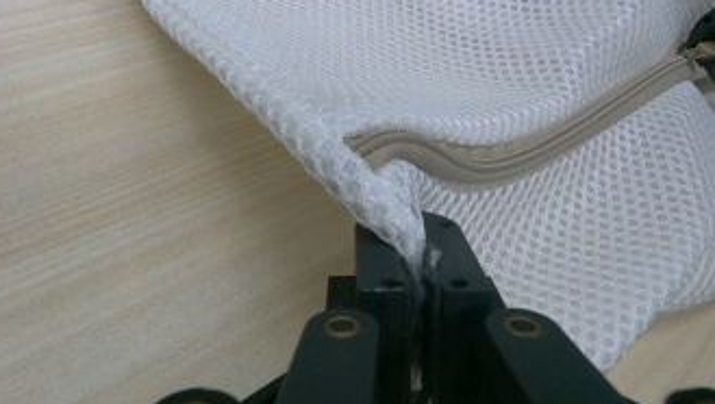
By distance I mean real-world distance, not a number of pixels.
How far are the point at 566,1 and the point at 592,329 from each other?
5.15 inches

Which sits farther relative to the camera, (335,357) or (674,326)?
(674,326)

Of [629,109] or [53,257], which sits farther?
[629,109]

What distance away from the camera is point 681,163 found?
17.1 cm

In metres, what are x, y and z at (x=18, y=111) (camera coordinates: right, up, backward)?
(-0.096, 0.026, -0.136)

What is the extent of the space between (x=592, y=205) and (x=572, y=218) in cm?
1.1

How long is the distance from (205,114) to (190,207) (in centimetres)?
3.4

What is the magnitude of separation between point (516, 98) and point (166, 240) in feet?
0.41

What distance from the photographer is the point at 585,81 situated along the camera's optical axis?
0.18m

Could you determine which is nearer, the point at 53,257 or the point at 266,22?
the point at 53,257

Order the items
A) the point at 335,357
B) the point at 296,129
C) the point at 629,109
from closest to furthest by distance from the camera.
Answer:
1. the point at 335,357
2. the point at 296,129
3. the point at 629,109

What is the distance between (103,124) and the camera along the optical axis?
0.14 meters

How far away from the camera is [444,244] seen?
9.2cm

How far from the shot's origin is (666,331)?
0.518 feet

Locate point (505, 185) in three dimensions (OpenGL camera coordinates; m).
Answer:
(0.048, 0.005, -0.153)

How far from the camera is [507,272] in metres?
0.13

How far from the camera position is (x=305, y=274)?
13.4cm

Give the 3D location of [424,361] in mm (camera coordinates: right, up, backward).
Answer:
(12, -29, -84)

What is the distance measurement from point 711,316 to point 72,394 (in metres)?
0.20

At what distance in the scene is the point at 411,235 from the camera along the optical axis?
0.304 ft

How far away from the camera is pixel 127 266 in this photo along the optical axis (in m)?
0.12

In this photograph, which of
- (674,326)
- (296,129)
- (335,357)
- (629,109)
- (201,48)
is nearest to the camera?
(335,357)
